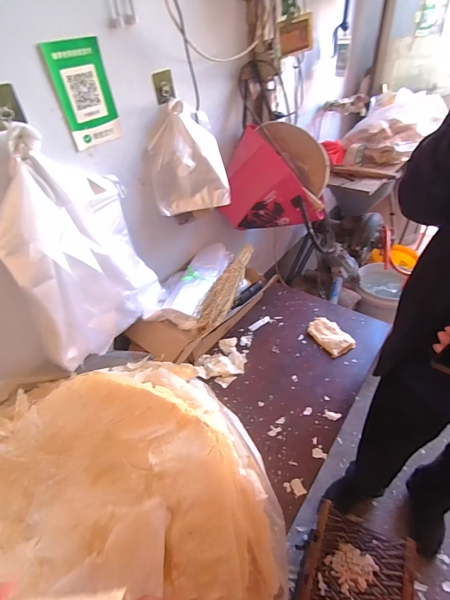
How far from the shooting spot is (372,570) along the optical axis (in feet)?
2.826

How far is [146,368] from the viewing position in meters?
0.786

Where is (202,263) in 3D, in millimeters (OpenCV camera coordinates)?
(-69, -111, 984)

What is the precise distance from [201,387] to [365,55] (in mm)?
1749

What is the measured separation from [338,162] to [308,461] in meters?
1.238

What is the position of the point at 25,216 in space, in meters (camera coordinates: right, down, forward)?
(-0.358, -0.149, 0.581)

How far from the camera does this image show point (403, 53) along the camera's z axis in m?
1.578

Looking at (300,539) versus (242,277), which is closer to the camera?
(242,277)

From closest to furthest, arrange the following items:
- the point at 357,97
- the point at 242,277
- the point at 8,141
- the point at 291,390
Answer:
the point at 8,141 → the point at 291,390 → the point at 242,277 → the point at 357,97

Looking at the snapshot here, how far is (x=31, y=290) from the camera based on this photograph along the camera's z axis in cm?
61.1

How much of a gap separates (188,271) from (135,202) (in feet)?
0.822

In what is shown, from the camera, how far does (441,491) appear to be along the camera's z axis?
109.7 cm

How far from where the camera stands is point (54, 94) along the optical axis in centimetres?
60.6

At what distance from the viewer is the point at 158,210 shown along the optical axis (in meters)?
0.876

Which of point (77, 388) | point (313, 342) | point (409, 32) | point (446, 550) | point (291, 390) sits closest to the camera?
point (77, 388)

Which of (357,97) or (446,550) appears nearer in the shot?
(446,550)

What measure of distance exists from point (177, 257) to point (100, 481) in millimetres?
647

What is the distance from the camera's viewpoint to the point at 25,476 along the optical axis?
595mm

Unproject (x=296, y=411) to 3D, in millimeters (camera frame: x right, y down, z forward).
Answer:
(160, 249, 720)

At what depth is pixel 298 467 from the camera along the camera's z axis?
2.074 ft

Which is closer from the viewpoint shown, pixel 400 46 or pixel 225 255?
pixel 225 255

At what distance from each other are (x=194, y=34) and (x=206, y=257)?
0.575 metres

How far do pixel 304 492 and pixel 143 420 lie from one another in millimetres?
327
